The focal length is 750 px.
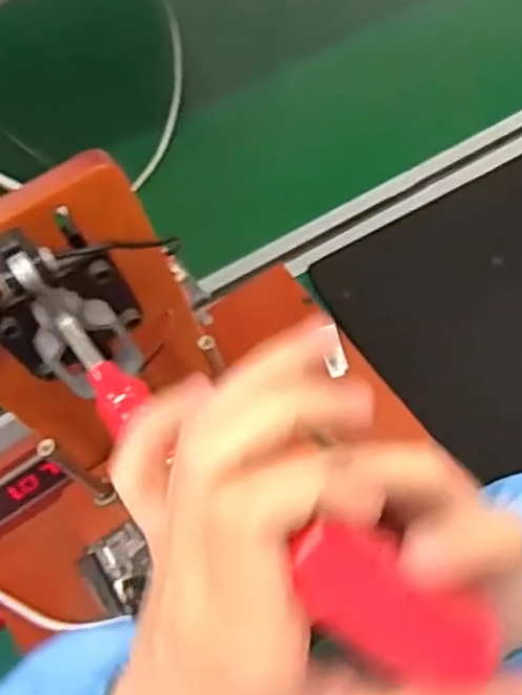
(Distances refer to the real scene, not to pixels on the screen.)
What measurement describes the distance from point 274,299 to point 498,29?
2.434ft

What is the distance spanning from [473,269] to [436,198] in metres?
0.07

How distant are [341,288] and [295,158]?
1.838ft

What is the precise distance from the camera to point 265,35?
1015mm

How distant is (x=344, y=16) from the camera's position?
3.367 feet

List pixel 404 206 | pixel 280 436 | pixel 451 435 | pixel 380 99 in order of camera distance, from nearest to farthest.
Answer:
pixel 280 436 → pixel 451 435 → pixel 404 206 → pixel 380 99

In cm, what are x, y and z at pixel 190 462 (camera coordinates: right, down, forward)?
(-1.5, 2.7, 17.7)

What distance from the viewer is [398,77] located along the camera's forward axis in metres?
1.06

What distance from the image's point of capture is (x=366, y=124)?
1095 millimetres

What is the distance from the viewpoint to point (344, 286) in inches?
23.29

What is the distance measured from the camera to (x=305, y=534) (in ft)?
0.58

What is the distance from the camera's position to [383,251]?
60.4 centimetres

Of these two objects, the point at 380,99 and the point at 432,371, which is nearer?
the point at 432,371

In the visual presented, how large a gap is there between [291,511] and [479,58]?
1.05 meters

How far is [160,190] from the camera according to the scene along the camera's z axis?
3.378ft

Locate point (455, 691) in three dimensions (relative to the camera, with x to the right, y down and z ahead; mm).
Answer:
(51, 89, 183)

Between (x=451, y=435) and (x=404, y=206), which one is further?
(x=404, y=206)

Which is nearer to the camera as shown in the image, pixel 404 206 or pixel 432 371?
pixel 432 371

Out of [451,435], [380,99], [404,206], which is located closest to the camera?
[451,435]

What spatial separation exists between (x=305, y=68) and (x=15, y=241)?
2.854ft

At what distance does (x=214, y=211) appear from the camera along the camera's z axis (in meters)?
1.07

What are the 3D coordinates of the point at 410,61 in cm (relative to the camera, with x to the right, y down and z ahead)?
(21.9, -40.7, 105.4)

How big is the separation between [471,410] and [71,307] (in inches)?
12.29
